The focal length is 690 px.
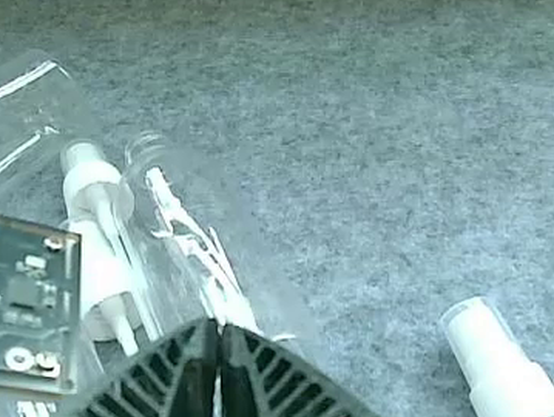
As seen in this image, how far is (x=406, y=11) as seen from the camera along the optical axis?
34.7 cm

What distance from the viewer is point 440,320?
0.212 meters

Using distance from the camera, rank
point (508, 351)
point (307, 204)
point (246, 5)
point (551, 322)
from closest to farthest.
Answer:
point (508, 351), point (551, 322), point (307, 204), point (246, 5)

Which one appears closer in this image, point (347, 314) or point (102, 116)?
point (347, 314)

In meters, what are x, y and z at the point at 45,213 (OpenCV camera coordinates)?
(-0.088, 0.002, 0.263)

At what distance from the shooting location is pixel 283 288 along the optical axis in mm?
237

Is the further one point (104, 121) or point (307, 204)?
point (104, 121)

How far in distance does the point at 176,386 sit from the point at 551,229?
0.184 meters

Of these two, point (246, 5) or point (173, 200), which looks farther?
point (246, 5)

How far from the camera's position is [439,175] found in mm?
271

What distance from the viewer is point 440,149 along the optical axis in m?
0.281

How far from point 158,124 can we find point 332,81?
80mm

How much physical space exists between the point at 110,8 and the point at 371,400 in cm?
24.7

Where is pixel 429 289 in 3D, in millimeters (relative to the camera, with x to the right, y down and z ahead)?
(51, 27, 235)

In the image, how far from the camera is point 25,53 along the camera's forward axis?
1.094 feet

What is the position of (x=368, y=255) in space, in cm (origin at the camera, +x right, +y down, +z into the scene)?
(3.2, 1.7, 24.5)

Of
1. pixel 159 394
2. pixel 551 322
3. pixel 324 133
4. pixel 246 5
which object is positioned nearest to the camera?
pixel 159 394

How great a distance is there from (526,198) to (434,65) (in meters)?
0.086

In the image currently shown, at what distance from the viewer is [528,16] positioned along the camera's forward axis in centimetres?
34.2

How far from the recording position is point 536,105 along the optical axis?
11.71 inches

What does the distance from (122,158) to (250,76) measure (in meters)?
0.073

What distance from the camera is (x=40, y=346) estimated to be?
0.141 m

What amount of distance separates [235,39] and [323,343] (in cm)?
17.3
